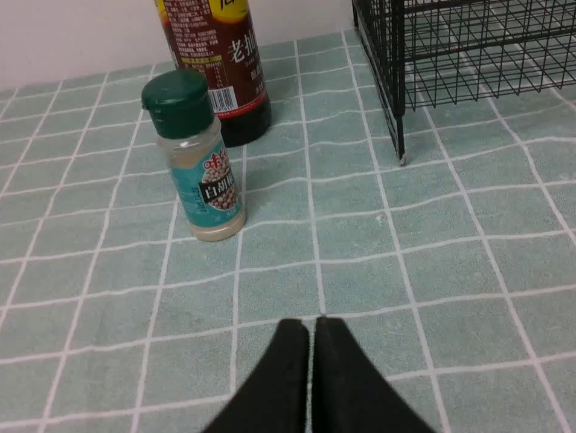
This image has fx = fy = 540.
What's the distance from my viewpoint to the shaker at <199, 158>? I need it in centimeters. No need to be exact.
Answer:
It's about 31 centimeters away.
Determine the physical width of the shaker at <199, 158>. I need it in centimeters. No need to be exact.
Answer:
My estimate is 3 centimeters.
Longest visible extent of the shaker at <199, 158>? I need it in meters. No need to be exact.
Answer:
I'd guess 0.11 meters.
